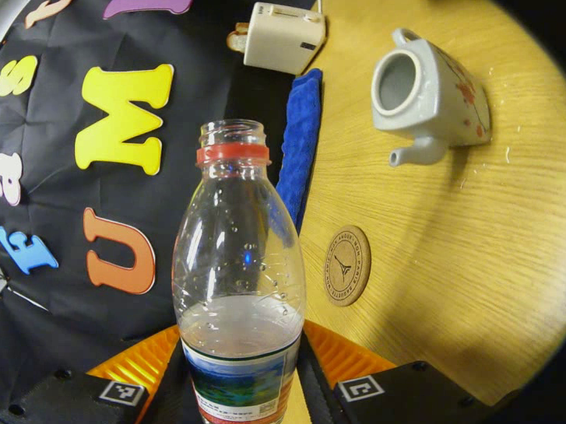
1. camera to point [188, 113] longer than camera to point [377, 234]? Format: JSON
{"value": true}
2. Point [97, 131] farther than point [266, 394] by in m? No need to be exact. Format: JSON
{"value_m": 0.42}
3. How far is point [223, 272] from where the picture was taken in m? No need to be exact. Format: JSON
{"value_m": 0.08}
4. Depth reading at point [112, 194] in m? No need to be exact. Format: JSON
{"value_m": 0.57}
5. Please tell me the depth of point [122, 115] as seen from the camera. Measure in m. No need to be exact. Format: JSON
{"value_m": 0.51}
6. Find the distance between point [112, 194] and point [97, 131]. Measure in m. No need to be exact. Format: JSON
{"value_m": 0.22}
